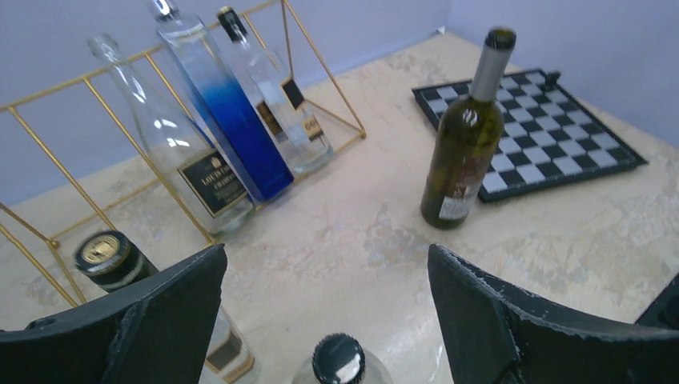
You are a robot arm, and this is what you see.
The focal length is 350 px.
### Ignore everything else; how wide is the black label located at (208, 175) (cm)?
5.8 centimetres

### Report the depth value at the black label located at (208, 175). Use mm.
460 millimetres

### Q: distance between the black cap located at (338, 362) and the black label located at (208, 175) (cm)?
35.2 centimetres

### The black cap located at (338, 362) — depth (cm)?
17.9 centimetres

